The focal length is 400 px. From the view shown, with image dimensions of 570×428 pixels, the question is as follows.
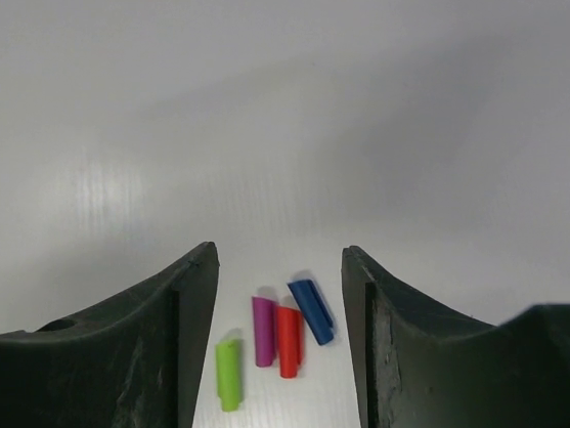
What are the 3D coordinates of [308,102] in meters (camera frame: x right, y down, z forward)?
(0.015, -0.073, 0.262)

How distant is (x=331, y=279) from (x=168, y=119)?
0.505 feet

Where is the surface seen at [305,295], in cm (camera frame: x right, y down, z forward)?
(1.2, 4.9, 24.4)

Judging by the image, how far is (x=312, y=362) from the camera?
0.808 ft

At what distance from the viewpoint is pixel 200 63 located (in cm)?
27.7

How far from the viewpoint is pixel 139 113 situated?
0.922 ft

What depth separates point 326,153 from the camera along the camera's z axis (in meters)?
0.257

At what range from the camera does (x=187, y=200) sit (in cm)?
26.9

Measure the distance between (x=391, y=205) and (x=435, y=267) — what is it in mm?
46

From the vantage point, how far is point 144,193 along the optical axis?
10.82 inches

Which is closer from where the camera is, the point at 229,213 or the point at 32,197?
the point at 229,213

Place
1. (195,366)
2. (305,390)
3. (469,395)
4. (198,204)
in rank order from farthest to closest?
(198,204), (305,390), (195,366), (469,395)

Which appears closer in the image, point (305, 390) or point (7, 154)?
point (305, 390)

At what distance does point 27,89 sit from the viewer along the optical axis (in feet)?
0.977

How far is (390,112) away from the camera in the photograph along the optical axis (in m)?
0.253

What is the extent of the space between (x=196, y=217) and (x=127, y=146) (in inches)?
2.84

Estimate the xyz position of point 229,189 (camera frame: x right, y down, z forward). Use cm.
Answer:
(-3.6, -1.6, 26.5)

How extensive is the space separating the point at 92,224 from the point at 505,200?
10.55 inches

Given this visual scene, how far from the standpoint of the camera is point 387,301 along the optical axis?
0.292 ft

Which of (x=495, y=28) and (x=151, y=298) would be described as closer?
(x=151, y=298)

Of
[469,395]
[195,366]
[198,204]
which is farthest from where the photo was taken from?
[198,204]

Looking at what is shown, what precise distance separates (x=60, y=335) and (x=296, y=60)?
23.7cm

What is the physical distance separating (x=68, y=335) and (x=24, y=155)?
27.8cm
